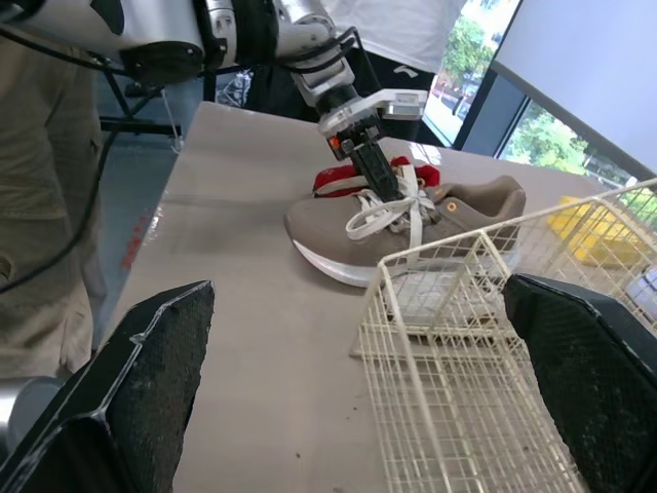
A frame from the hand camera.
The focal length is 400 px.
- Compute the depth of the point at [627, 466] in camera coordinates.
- 0.063 m
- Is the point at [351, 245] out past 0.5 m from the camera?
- No
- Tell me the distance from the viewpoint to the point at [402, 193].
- 0.384 m
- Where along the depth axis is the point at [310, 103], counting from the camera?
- 0.410 m
